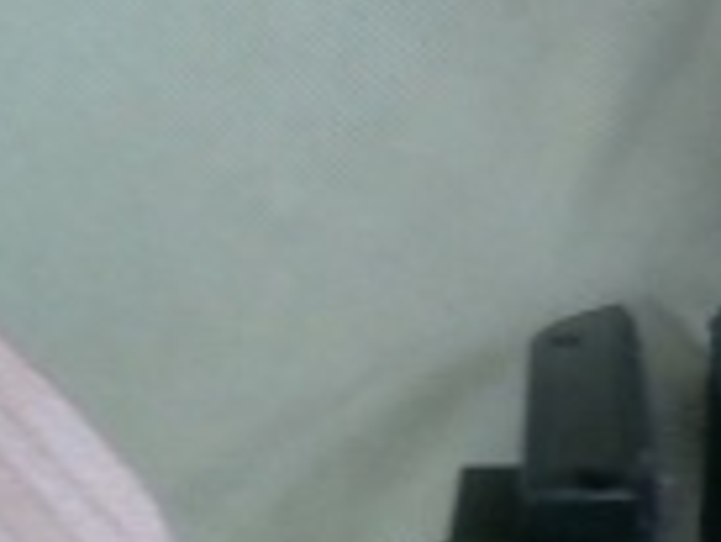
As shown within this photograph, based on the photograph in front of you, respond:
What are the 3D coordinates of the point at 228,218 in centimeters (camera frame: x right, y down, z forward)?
(-1.4, -0.5, 12.9)

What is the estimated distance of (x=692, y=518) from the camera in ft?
0.30

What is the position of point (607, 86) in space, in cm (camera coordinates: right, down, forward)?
(2.7, -2.0, 12.1)

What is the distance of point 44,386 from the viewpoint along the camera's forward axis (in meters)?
0.13

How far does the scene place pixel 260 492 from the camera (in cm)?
12.1

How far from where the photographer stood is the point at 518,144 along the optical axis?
0.12 meters

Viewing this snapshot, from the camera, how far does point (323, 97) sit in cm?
12.9

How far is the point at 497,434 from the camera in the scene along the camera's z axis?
9.6cm

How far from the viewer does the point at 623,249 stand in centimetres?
9.9

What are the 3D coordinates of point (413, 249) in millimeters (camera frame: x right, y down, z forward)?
(6, -2, 123)

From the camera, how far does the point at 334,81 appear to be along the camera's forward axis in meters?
0.13

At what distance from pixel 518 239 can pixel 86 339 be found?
0.05m

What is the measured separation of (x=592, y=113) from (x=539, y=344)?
0.04m

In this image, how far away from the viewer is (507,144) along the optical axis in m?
0.12
